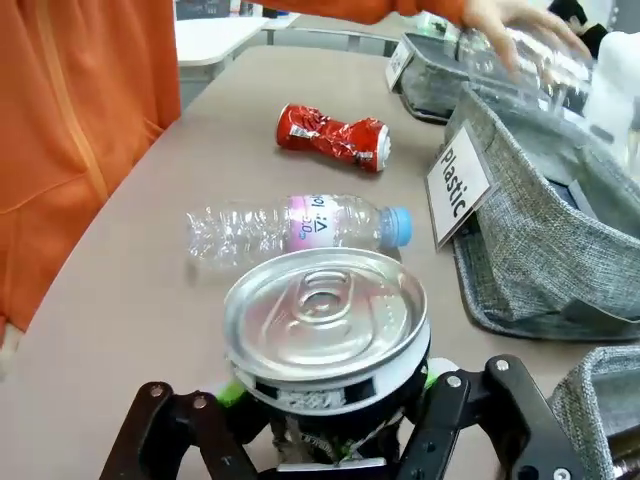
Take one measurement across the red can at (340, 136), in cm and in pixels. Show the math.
Physical span ≈ 12.8 cm
Edges: (279, 119), (389, 150)
Apparent span = sqrt((389 - 279)^2 + (150 - 119)^2) = 114 px
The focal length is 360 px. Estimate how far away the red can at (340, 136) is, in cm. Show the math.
Depth = focal length * physical span / apparent span = 360 * 12.8 / 114 = 40.4 cm
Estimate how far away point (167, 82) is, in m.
0.417
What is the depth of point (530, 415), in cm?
7.9
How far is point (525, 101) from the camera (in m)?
0.385
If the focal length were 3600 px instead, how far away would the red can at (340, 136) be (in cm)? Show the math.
Depth = focal length * physical span / apparent span = 3600 * 12.8 / 114 = 404.2 cm
